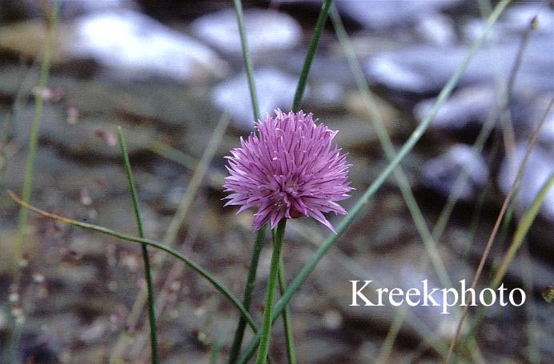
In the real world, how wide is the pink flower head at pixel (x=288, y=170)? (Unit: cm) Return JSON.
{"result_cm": 3.5}

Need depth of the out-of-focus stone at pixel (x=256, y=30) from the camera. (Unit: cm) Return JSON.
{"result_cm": 60.8}

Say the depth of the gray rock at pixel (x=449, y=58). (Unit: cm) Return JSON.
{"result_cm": 57.9}

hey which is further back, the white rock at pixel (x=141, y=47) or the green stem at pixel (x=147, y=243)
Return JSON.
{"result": "white rock"}

